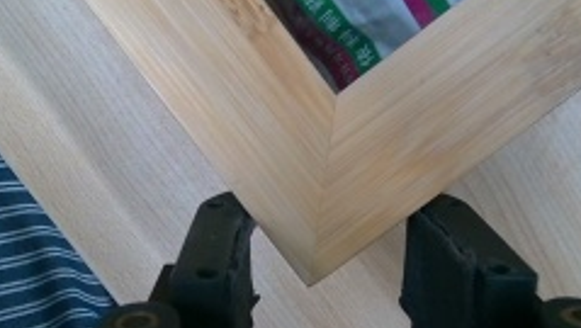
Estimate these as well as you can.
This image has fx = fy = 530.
Question: Which is more close to camera, the surface at x=185, y=23 or the surface at x=178, y=244?
A) the surface at x=178, y=244 B) the surface at x=185, y=23
Answer: B) the surface at x=185, y=23

Question: Which is more close to camera, the surface at x=368, y=122 or the surface at x=74, y=71?
A) the surface at x=368, y=122 B) the surface at x=74, y=71
Answer: A) the surface at x=368, y=122

Question: Estimate how far from the lens the surface at x=224, y=173 is.
A) 3.5 inches B) 7.7 inches
Answer: A) 3.5 inches

